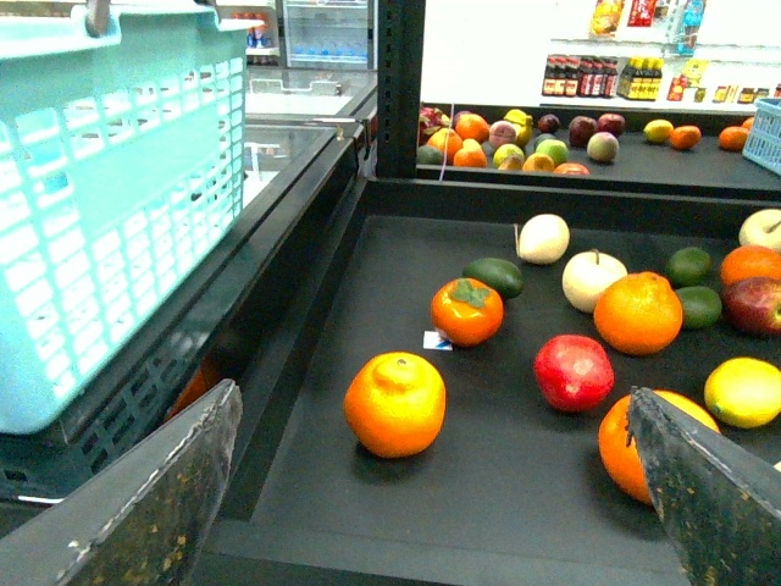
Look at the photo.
Operator: Teleop here, how wide is the knobbed orange so I can set the jaws? Give it in metres. Tell me briefly.
Robot: Around 0.10 metres, I'd say.
Operator: Tell me which of the lemon and the shelf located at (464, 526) is more distant from the lens. Answer in a sentence.
Robot: The lemon is more distant.
Operator: Camera distance of the knobbed orange? Give it in metres. Tell me briefly.
Robot: Depth: 0.45 metres.
